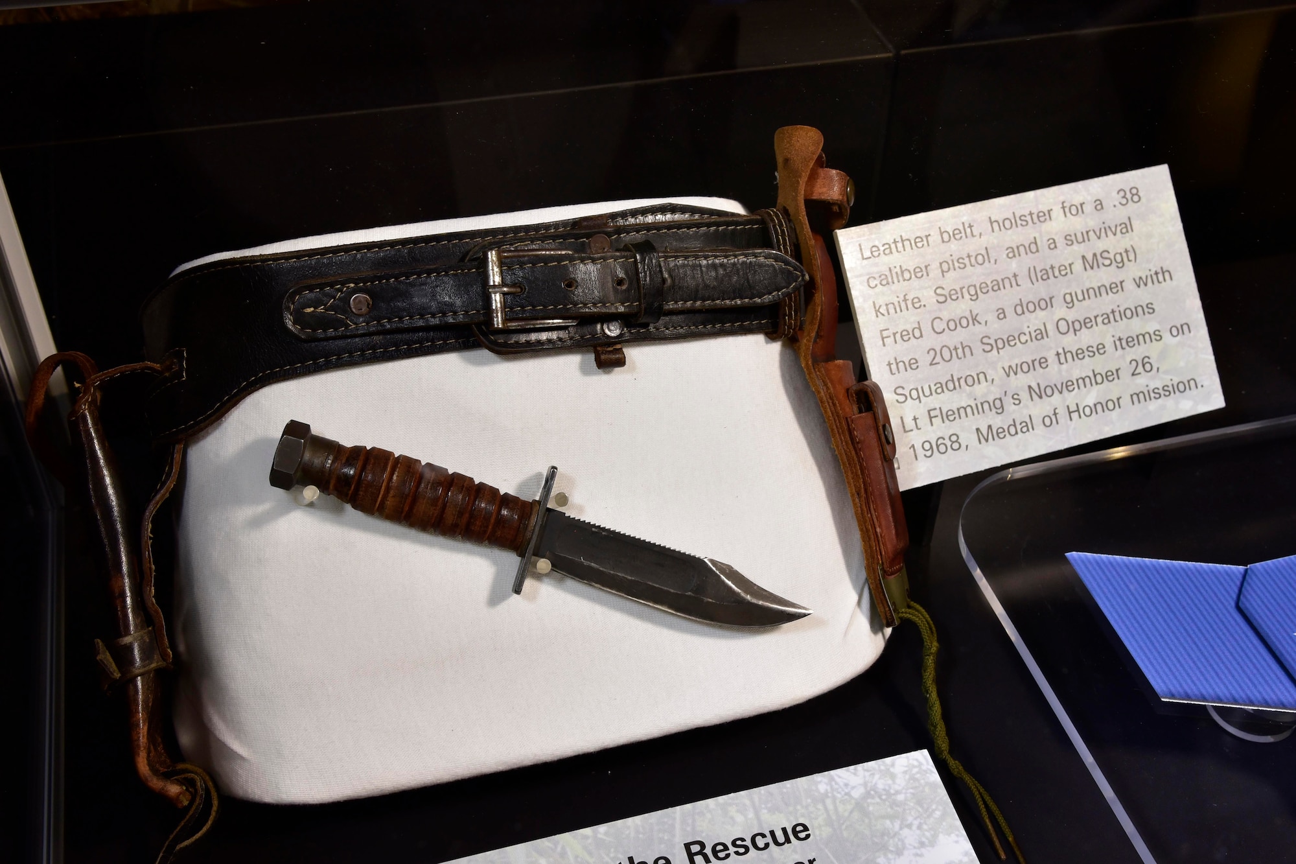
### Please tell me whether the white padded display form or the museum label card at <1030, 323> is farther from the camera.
museum label card

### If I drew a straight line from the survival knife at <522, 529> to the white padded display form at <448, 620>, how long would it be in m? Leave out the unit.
0.052

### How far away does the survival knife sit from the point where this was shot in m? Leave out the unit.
0.600

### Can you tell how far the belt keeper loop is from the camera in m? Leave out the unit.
0.619

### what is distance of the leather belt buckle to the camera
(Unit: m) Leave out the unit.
0.608

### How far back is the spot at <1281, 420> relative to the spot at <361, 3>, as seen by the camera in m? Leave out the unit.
0.109

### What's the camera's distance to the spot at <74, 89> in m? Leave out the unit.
0.672

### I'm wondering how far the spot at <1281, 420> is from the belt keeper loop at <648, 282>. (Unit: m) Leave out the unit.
0.411

